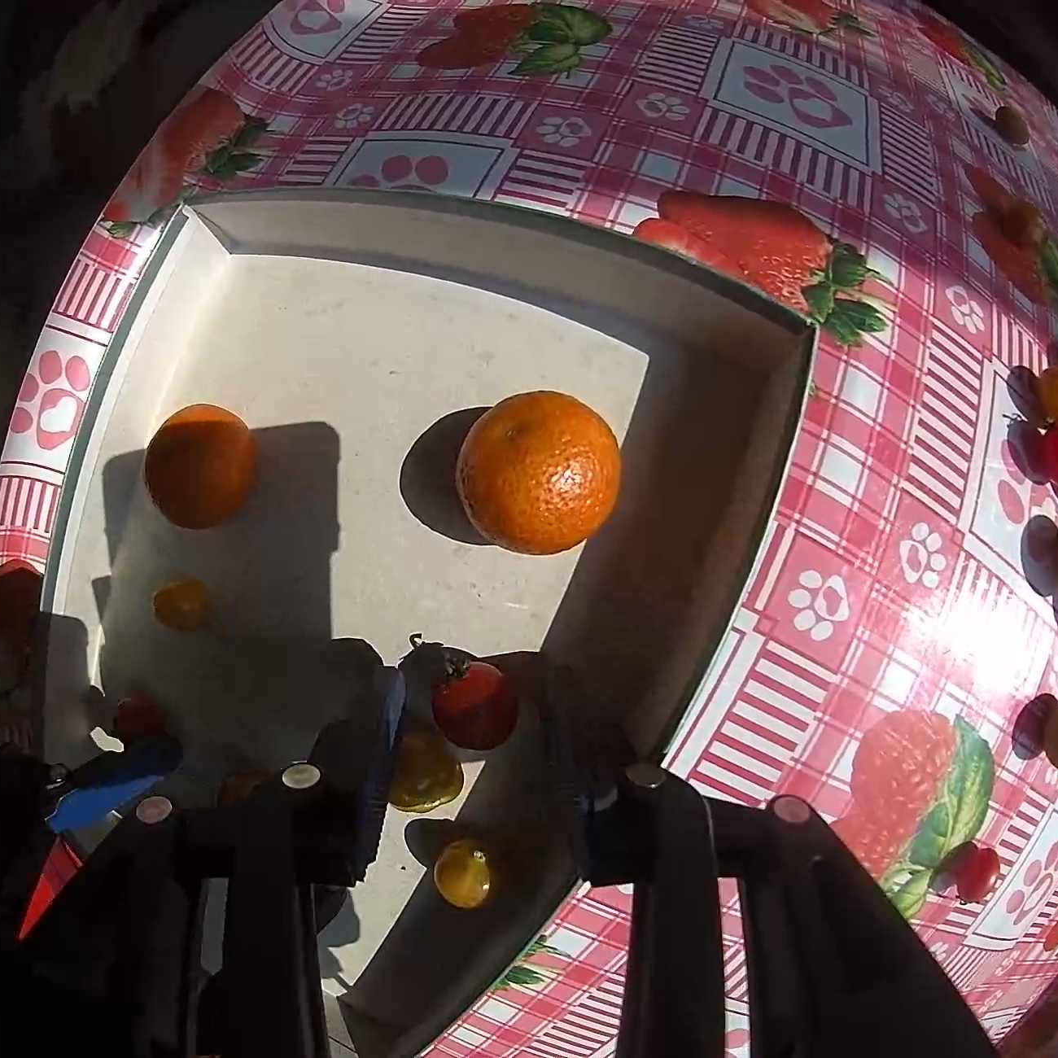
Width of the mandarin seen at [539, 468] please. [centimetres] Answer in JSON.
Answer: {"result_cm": 3.6}
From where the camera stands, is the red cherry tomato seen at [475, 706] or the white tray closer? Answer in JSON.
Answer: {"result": "red cherry tomato"}
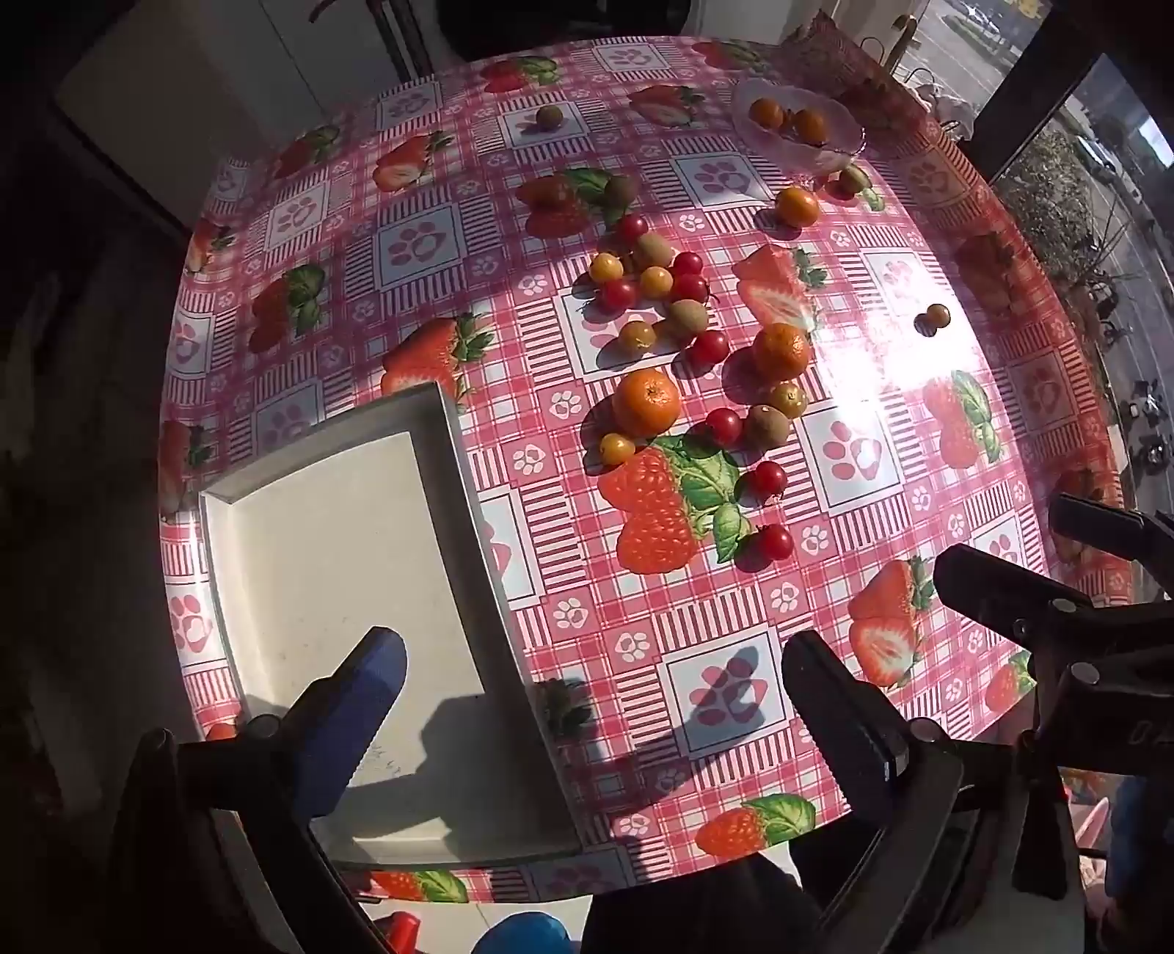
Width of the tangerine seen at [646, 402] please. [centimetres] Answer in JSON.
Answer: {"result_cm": 3.9}
